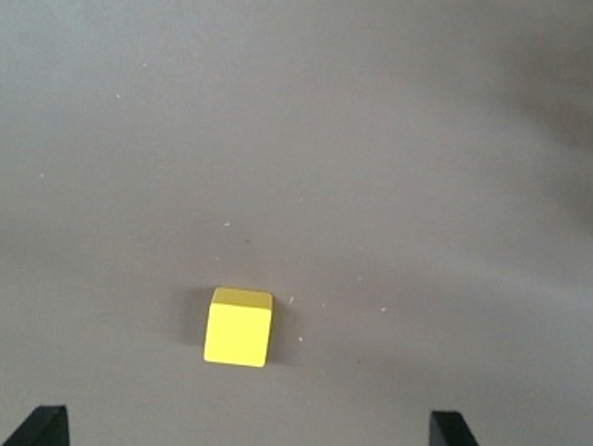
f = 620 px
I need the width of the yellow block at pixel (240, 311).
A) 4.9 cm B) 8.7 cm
A) 4.9 cm

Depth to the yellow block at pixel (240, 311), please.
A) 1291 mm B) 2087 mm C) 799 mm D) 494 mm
D) 494 mm

